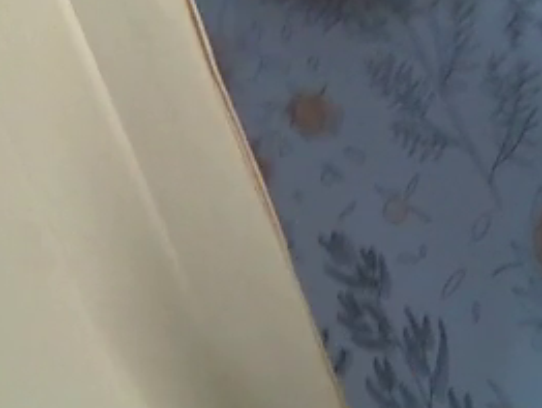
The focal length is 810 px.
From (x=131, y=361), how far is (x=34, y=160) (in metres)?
0.040

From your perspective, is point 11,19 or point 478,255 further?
point 478,255

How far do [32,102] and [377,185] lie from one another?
0.196 meters

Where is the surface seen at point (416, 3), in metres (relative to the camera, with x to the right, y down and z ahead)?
(0.058, -0.080, 0.321)

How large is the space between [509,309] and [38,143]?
222mm

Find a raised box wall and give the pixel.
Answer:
(104, 137)

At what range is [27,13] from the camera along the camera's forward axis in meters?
0.123

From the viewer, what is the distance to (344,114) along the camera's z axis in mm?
313

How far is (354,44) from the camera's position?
0.317m

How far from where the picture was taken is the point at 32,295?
158 mm

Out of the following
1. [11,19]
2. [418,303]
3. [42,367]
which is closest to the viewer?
[11,19]

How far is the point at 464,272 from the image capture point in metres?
0.310

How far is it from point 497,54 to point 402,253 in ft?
0.293

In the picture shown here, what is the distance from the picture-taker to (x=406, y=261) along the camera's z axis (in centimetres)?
30.8

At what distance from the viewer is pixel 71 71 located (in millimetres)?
122

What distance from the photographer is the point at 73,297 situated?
0.152 meters

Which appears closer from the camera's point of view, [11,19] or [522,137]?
[11,19]

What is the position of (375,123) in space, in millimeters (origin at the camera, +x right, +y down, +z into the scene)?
(40, -31, 313)
